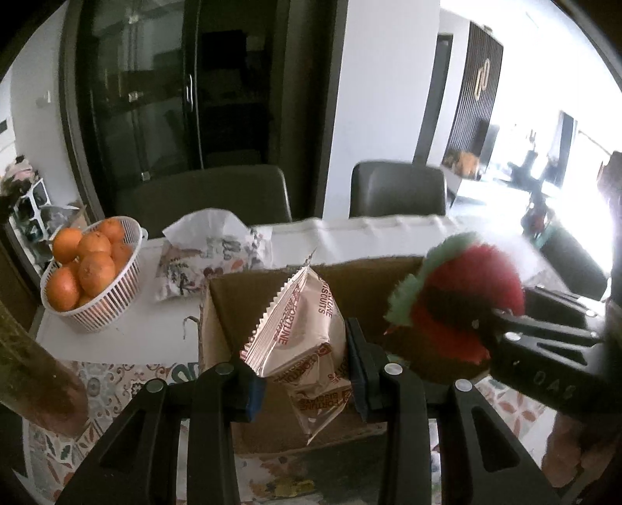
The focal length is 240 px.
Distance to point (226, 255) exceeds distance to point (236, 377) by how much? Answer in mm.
276

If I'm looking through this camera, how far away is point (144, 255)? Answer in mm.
414

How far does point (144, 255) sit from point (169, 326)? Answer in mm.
198

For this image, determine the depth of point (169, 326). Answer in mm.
314

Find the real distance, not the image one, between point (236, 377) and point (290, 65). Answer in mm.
1508

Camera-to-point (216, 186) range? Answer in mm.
465

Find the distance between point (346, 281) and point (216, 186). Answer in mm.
376

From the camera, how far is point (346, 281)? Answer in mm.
235

